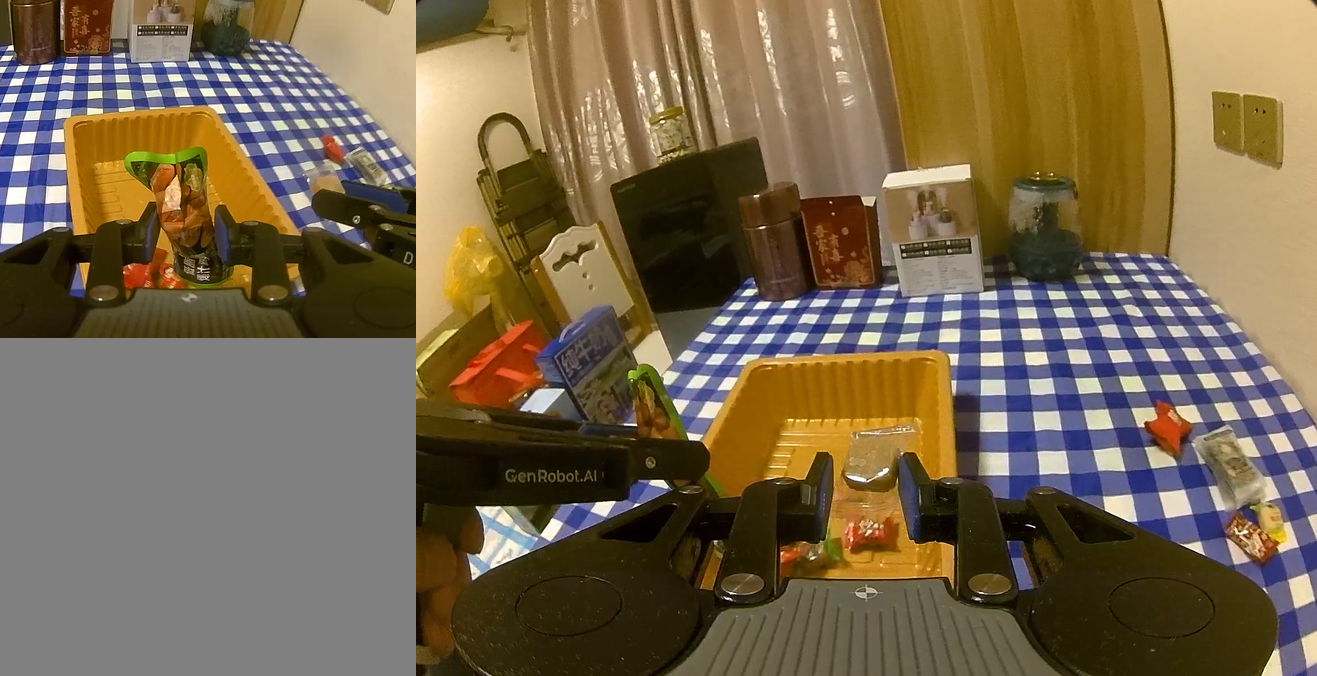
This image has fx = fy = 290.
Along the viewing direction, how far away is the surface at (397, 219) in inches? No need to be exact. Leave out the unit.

5

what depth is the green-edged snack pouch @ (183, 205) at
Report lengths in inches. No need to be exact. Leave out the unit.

5

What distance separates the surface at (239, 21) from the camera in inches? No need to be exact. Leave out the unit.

24

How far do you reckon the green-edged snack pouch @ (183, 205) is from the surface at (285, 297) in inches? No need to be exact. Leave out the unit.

3

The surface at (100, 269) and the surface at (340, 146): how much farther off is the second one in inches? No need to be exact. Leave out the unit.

18

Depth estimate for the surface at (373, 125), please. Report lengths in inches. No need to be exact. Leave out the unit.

24

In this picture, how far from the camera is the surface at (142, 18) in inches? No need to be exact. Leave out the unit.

20

